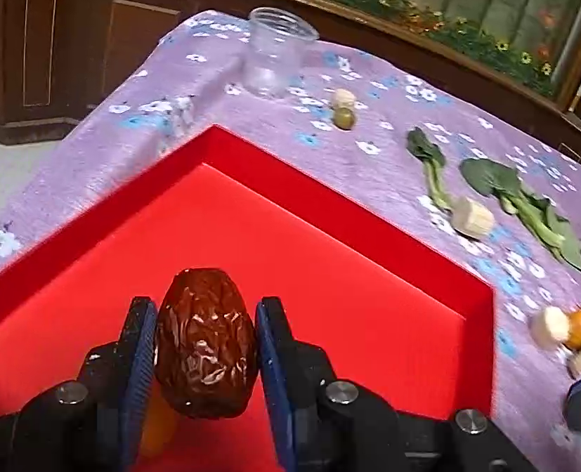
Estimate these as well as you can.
Camera distance of point (x=223, y=208)? Round it. Reply in plain English. Roughly 28 centimetres from the viewpoint.
Does the gap between the lens and point (x=457, y=383) exceed 11 centimetres? True or false? true
How far off is point (x=461, y=50) from whoever took this picture? Round it. Reply in plain English. 132 centimetres or so.
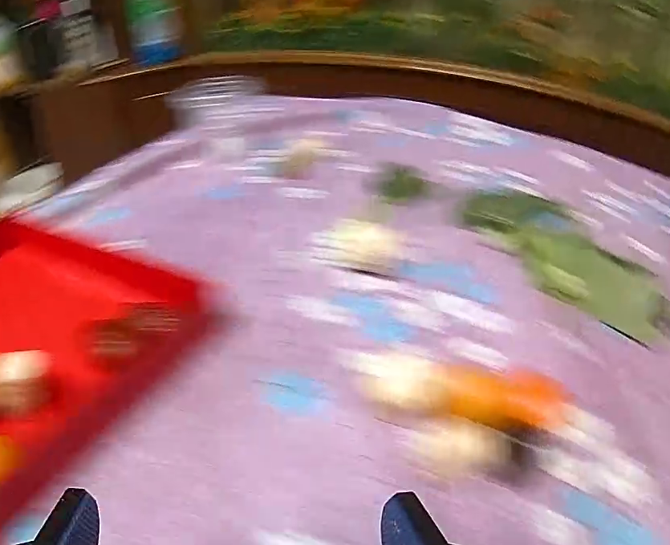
Camera distance of point (x=37, y=525)? Round it. Reply in plain English. Roughly 17 centimetres from the viewpoint.
Does the gap between the lens and point (x=574, y=452) exceed 11 centimetres? True or false? true
How far off is point (x=223, y=60) from whoever took this picture? Round it. Reply in plain English. 138 centimetres or so.
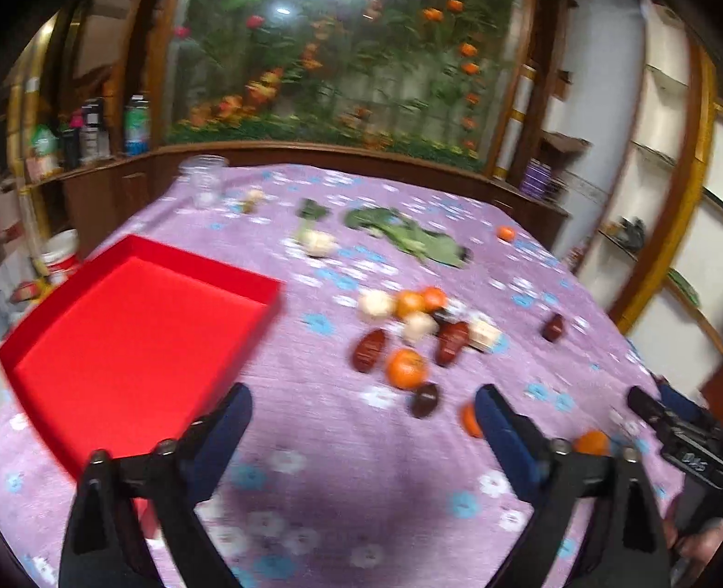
Camera distance of point (x=318, y=206)? Round it. Reply in plain English. Roughly 48 centimetres from the viewpoint.
Does the gap between the lens and point (x=261, y=418) exceed 40 centimetres? True or false? false
How far off is point (x=174, y=384) from whoever took this picture? Round it. Reply in plain English. 18 centimetres or so.
